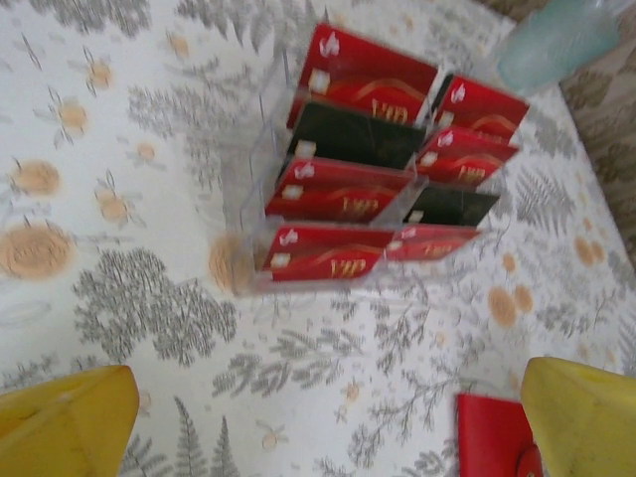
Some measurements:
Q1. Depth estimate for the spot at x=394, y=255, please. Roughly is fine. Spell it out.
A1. Twenty-nine centimetres.

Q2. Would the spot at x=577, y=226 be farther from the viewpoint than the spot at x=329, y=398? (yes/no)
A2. Yes.

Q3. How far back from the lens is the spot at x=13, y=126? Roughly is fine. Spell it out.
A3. Twenty centimetres.

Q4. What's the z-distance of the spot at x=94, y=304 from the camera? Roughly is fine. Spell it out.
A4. Nineteen centimetres.

